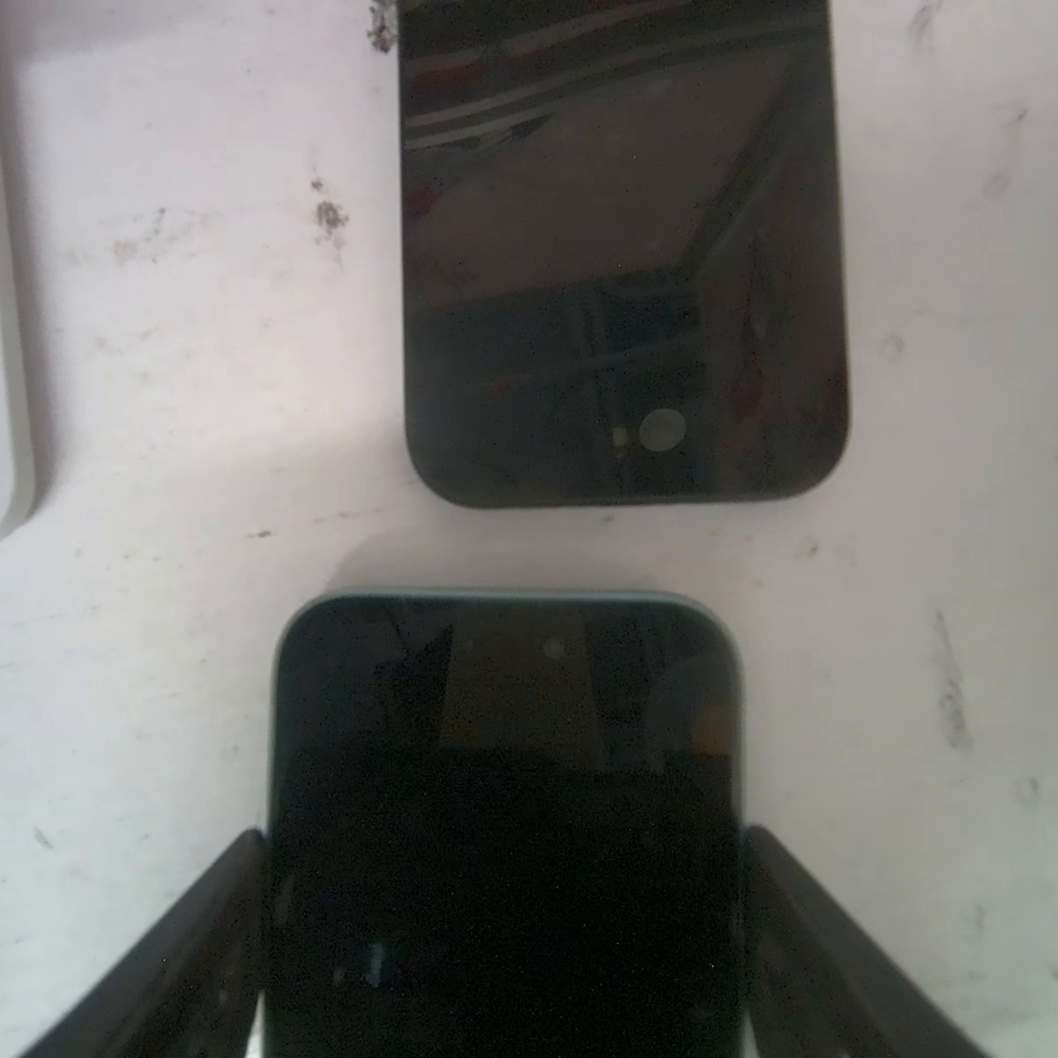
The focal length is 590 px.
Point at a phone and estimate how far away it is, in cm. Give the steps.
Location: (505, 890)
Edges: (270, 825), (739, 825)
Span in the image = 739 − 270 = 469 px
Physical span ≈ 7.1 cm
Distance = focal length × physical span / span in the image = 590 × 7.1 / 469 = 8.9 cm
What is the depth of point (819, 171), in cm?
9.7
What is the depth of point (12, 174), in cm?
10.5
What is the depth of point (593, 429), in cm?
9.7
